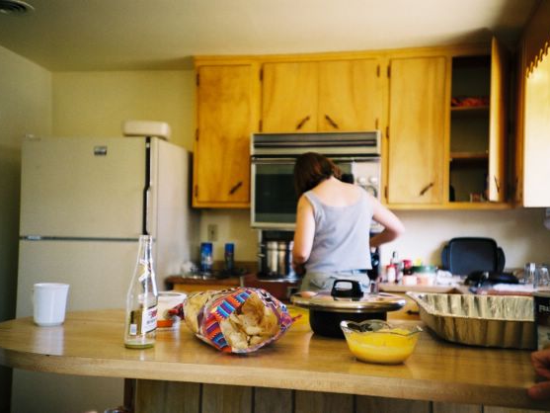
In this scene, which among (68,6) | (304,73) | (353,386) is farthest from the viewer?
(304,73)

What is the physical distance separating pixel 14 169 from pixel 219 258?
58.4 inches

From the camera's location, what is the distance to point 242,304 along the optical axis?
1239 mm

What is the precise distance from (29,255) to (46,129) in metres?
1.18

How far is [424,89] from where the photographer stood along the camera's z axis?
339 cm

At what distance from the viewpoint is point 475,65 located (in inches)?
140

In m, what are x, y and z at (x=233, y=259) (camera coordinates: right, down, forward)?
(-0.29, 0.36, 3.88)

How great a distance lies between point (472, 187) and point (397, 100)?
0.77 m

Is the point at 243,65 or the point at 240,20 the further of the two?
the point at 243,65

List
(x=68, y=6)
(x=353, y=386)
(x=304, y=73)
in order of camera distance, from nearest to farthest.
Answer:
(x=353, y=386), (x=68, y=6), (x=304, y=73)

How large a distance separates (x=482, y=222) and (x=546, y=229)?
38cm

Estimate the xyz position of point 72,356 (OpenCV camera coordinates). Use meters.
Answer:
(-0.42, 0.31, 1.19)

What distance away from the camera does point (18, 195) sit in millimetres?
3745

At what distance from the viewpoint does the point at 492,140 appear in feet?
10.0

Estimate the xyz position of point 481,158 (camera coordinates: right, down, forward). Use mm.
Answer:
(1237, -287, 3369)

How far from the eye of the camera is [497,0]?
8.94ft

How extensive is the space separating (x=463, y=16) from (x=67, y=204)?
2.44 metres

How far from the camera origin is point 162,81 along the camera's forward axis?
4.09 m

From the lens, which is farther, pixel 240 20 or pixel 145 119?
pixel 145 119

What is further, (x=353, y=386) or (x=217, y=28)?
(x=217, y=28)

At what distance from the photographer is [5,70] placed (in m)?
3.65

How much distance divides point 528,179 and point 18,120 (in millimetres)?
3194

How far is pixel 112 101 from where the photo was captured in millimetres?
4152
